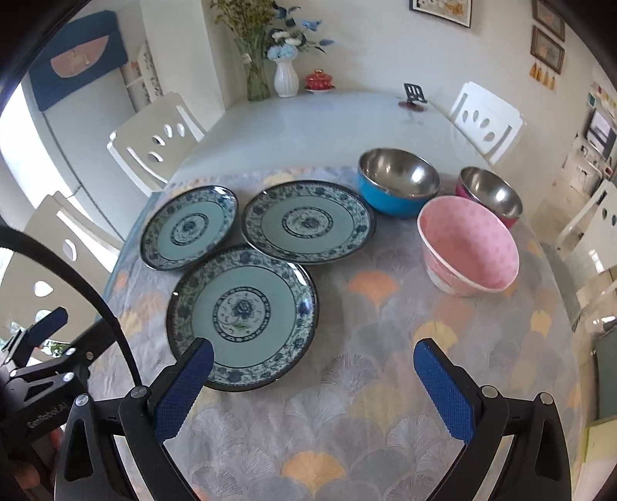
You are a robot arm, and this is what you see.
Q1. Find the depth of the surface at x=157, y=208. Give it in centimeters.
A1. 37.2 cm

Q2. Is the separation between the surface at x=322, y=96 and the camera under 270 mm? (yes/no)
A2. No

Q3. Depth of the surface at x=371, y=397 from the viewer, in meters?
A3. 0.201 m

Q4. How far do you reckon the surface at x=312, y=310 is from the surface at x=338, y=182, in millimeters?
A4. 228 mm

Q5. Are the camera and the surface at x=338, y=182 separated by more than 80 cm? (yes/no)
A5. No

